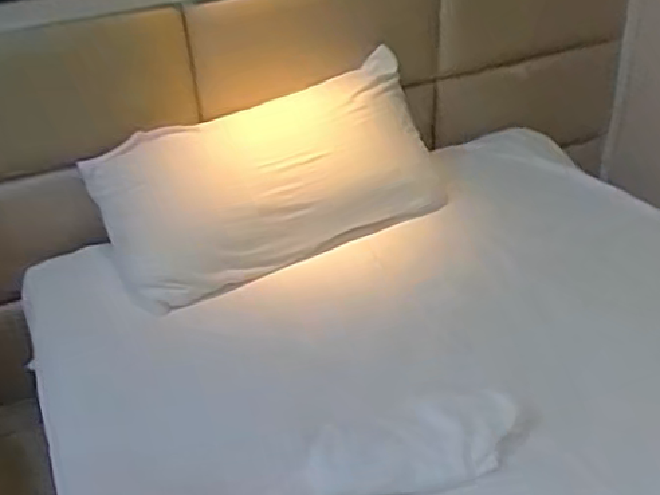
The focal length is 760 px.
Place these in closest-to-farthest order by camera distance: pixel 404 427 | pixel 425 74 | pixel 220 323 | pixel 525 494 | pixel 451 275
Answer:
pixel 525 494 → pixel 404 427 → pixel 220 323 → pixel 451 275 → pixel 425 74

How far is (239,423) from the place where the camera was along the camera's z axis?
47.03 inches

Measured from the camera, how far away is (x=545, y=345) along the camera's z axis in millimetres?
1570

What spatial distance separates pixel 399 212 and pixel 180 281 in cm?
48.2

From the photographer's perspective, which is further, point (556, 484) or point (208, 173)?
point (208, 173)

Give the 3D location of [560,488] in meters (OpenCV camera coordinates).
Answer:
(0.314, 0.329, 1.028)

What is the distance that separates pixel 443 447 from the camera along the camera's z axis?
1.102m

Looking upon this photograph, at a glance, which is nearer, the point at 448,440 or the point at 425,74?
the point at 448,440

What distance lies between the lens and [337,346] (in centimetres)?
142.2

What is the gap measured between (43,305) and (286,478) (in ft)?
2.443

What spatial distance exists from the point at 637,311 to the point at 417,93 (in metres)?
0.735

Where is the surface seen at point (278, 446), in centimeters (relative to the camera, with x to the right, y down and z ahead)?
(-7.7, 29.7, 113.6)

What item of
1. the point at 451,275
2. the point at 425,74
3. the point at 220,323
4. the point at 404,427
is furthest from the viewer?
the point at 425,74

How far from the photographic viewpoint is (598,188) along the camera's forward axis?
1730 millimetres

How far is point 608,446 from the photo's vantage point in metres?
1.093

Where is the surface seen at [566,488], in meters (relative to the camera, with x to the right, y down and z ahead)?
(0.323, 0.329, 1.027)

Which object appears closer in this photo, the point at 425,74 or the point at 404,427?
the point at 404,427

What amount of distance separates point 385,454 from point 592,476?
0.288 metres

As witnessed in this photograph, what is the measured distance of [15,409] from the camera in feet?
6.113

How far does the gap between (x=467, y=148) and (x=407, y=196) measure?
274 mm

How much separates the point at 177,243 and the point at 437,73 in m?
0.788

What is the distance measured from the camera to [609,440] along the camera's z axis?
3.618ft

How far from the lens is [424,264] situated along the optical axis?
5.325 ft
